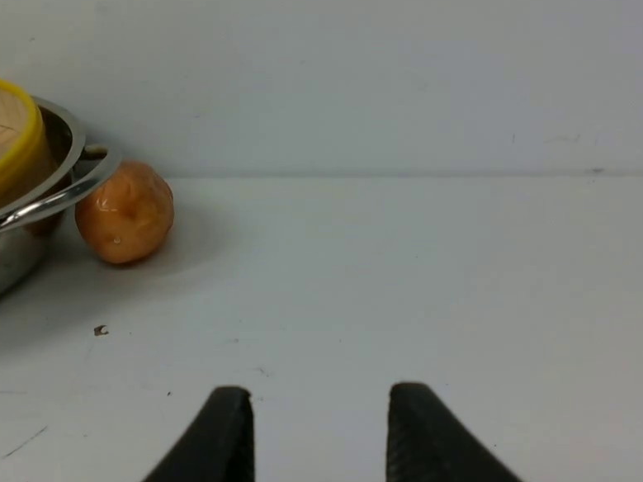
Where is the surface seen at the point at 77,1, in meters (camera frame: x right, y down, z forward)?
(-0.183, -0.180, 0.557)

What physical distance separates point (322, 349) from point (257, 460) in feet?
0.288

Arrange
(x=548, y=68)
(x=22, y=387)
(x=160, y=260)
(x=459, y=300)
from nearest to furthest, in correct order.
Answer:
(x=22, y=387)
(x=459, y=300)
(x=160, y=260)
(x=548, y=68)

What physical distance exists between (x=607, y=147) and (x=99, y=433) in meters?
0.438

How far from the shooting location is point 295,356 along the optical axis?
41.2cm

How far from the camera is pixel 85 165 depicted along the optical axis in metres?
0.470

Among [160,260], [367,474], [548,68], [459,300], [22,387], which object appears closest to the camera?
[367,474]

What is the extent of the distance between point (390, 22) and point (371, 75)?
43 millimetres

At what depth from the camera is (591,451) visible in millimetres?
348

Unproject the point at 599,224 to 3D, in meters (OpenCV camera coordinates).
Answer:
(0.193, -0.011, 0.531)

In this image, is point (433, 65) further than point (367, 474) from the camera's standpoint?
Yes

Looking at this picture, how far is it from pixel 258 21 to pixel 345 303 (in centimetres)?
23.3

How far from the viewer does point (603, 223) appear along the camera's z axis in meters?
0.533

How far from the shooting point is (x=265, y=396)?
1.259 ft

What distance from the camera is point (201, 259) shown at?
19.99 inches

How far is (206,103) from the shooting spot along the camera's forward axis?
0.598m

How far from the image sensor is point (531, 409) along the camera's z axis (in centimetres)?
37.2

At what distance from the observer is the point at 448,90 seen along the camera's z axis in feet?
1.894

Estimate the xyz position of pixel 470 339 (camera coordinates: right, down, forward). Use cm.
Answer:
(8.3, 5.5, 42.1)

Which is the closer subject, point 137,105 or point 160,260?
point 160,260

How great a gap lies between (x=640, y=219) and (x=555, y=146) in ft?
0.312

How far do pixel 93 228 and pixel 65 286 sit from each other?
0.045 meters

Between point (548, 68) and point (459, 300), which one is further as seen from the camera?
point (548, 68)
